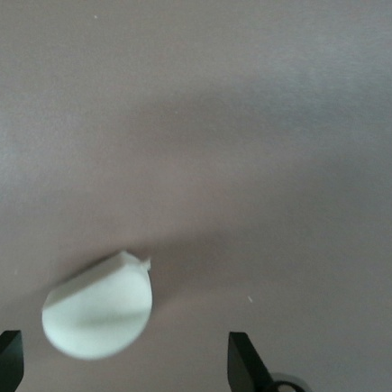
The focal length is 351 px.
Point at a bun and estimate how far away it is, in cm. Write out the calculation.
Location: (98, 310)
Edge pixels: (49, 340), (151, 282)
Size in pixels = √((151 − 49)² + (340 − 282)²) = 117 px
Actual size ≈ 6.6 cm
Depth = focal length × actual size / size in pixels = 351 × 6.6 / 117 = 19.8 cm
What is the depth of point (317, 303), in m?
0.230
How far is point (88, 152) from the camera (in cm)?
20.1
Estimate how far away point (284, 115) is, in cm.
20.1
